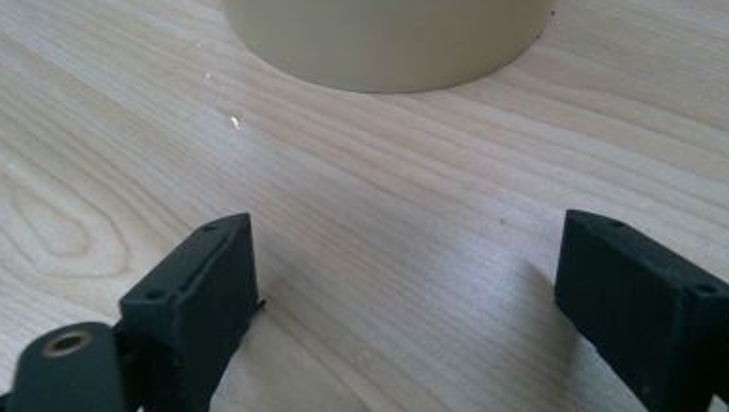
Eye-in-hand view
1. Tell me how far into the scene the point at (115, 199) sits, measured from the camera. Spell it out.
One hundred eighteen millimetres.
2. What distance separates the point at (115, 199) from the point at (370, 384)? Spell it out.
Eighty-eight millimetres.
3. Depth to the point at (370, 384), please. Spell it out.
Ninety-three millimetres.
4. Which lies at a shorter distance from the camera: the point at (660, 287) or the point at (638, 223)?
The point at (660, 287).
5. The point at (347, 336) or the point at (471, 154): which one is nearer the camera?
The point at (347, 336).
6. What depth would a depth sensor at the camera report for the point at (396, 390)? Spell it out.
Ninety-two millimetres.
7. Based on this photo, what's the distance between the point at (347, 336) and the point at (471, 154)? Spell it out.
Sixty-five millimetres.
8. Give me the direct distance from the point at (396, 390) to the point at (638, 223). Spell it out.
Eighty-one millimetres.
